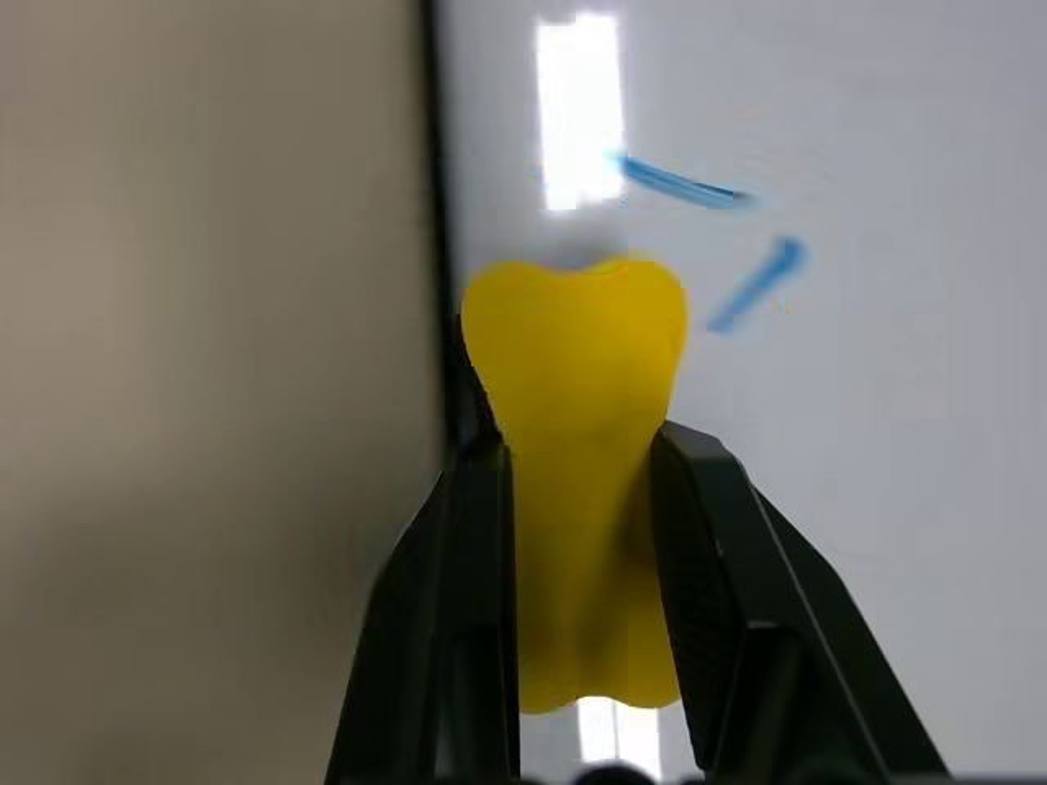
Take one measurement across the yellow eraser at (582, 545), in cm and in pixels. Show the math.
True span ~ 5.9 cm
Edges: (574, 272), (587, 695)
Span in the image = sqrt((587 - 574)**2 + (695 - 272)**2) = 423 px
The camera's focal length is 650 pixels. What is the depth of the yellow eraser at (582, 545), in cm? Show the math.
Depth = focal length * true span / span in the image = 650 * 5.9 / 423 = 9.1 cm
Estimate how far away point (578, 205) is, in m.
0.111
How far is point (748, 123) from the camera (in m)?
0.113
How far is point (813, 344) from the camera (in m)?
0.119
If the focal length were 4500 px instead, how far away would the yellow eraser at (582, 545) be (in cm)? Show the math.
Depth = focal length * true span / span in the image = 4500 * 5.9 / 423 = 62.8 cm
